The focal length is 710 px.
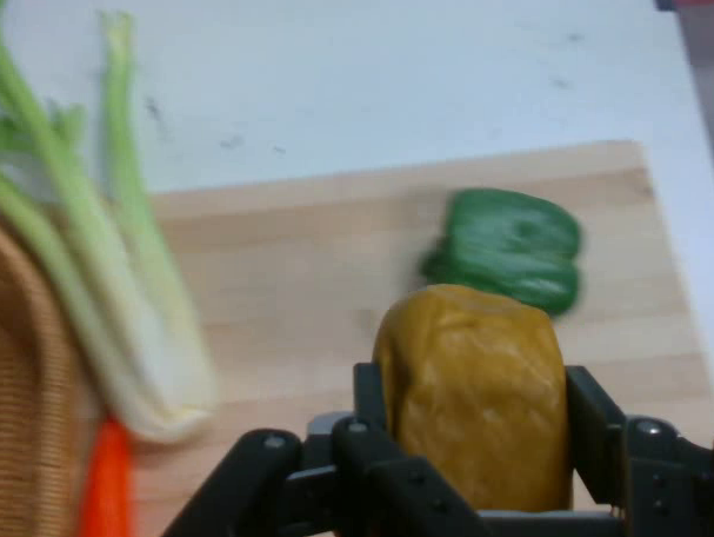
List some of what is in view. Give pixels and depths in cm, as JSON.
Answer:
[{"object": "green pepper", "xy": [511, 250], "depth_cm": 38.8}]

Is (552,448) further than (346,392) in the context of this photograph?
No

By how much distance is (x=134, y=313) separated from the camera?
0.40 meters

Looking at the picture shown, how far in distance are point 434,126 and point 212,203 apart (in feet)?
0.51

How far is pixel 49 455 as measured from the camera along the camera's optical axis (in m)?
0.35

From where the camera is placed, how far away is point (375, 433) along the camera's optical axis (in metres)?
0.13

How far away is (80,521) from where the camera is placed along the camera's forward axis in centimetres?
38.3

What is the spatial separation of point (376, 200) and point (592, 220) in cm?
13.5

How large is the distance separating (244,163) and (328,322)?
125 mm

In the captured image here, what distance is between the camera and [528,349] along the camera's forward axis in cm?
16.5

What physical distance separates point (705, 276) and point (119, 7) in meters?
0.44

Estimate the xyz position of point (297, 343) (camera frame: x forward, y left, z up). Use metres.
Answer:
(0.430, 0.036, -0.045)

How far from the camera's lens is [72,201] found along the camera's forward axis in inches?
16.93

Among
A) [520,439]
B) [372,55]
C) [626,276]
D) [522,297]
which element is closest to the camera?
[520,439]

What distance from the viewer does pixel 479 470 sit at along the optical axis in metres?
0.15

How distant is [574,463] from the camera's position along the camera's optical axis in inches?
6.34

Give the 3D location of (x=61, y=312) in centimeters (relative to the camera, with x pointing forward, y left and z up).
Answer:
(41.9, 17.3, -2.6)

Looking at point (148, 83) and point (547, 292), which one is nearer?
point (547, 292)
